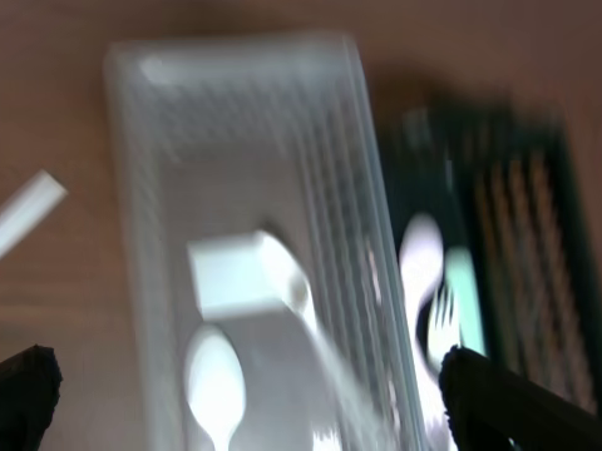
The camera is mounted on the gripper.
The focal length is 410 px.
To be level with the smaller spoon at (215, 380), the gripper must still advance 12.3cm.
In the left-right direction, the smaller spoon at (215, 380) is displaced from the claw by 1.9cm to the left.
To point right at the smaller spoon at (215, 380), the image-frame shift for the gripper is down.
